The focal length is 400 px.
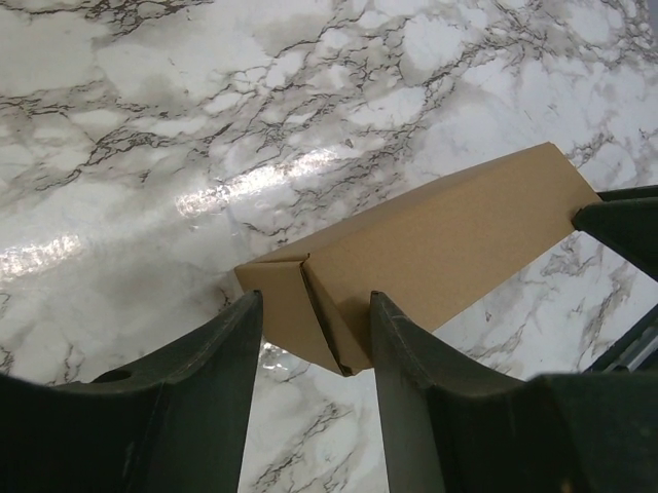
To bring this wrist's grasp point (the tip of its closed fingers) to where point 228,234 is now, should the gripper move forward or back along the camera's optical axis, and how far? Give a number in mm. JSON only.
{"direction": "forward", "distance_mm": 85}

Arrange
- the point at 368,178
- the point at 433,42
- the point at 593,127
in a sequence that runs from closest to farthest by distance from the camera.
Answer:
1. the point at 368,178
2. the point at 433,42
3. the point at 593,127

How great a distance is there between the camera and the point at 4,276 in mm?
183

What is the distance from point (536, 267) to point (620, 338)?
0.162 meters

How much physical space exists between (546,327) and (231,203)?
0.306m

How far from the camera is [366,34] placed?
28.7cm

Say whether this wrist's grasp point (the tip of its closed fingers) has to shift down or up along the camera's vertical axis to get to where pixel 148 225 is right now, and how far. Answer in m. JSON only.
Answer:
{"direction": "up", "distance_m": 0.033}

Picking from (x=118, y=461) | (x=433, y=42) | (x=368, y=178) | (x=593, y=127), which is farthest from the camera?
(x=593, y=127)

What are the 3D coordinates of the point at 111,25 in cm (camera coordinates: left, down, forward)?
(11.6, -11.9, 20.9)

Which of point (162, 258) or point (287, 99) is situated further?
point (287, 99)

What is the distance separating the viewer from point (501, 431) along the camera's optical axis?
0.144ft

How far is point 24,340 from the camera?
0.610ft

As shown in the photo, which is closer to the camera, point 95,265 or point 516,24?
point 95,265

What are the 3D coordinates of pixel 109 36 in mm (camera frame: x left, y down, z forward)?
(116, -113, 208)

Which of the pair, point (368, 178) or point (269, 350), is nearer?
point (269, 350)

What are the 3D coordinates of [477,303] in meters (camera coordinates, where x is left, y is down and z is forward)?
(-0.119, 0.043, 0.329)

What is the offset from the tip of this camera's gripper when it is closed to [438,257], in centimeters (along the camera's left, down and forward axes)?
(-5.1, -1.6, 2.0)

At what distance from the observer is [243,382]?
0.116 m

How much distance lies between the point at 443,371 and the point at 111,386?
0.059 m

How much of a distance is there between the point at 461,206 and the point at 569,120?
0.301 metres

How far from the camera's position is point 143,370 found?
0.078m

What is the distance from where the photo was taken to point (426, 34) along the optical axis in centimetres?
31.5

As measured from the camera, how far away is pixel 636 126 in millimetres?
467

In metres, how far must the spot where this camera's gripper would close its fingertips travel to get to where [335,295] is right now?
0.008

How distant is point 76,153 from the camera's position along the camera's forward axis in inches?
7.83

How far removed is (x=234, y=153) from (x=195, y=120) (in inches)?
1.09

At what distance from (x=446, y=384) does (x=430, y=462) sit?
1.3 cm
